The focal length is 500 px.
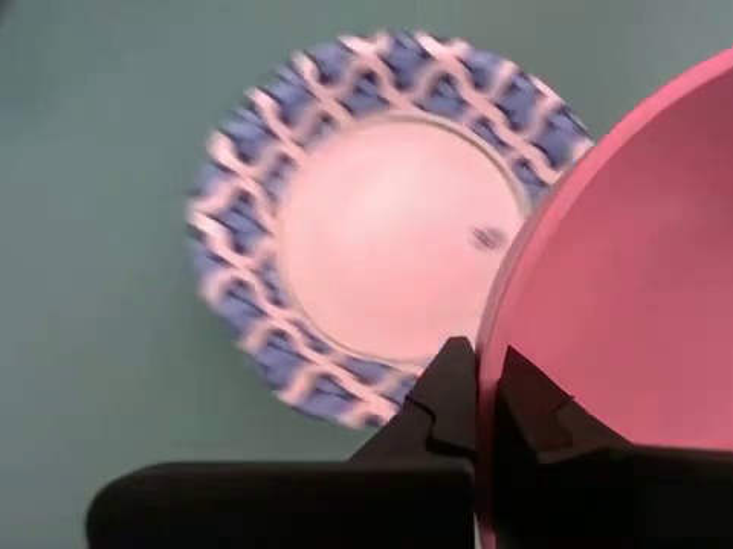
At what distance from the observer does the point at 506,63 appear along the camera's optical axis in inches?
9.06

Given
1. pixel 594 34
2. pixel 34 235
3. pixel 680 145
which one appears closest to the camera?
pixel 680 145

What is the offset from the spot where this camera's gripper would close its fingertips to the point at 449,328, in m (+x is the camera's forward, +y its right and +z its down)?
(0.137, 0.019, 0.007)

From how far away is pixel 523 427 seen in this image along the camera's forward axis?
66mm

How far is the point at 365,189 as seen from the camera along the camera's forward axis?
25.4 centimetres

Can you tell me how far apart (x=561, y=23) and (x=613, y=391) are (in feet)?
0.872

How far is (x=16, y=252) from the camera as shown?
25.8 cm

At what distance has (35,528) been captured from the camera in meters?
0.227

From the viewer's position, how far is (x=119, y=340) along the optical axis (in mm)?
249

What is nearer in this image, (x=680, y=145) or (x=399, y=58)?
(x=680, y=145)

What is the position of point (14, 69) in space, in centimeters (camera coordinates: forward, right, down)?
(28.2, -18.3, -10.8)

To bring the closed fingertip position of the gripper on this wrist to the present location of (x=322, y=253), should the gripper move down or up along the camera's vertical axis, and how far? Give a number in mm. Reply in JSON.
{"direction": "up", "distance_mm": 29}

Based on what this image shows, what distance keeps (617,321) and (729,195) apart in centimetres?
4.2

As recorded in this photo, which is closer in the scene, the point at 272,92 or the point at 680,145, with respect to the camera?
the point at 680,145

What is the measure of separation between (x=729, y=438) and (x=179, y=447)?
0.719ft

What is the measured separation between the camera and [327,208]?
0.818 ft

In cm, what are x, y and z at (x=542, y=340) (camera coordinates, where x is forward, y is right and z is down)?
(11.3, 4.2, 1.6)

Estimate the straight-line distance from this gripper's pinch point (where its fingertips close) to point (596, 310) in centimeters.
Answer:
3.7

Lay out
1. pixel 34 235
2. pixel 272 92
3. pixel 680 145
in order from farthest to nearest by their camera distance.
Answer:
pixel 34 235 → pixel 272 92 → pixel 680 145

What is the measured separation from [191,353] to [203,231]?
7.0cm

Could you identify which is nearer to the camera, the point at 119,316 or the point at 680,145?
the point at 680,145

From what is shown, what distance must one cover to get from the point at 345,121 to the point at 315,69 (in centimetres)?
2.9

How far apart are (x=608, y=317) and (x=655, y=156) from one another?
41 mm

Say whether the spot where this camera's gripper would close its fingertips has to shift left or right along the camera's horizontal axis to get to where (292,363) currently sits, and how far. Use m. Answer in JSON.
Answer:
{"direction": "left", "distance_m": 0.053}

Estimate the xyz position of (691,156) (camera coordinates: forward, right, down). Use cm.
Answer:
(10.7, 7.5, -2.7)

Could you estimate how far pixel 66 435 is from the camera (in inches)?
9.34

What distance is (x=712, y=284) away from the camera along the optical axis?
0.124 m
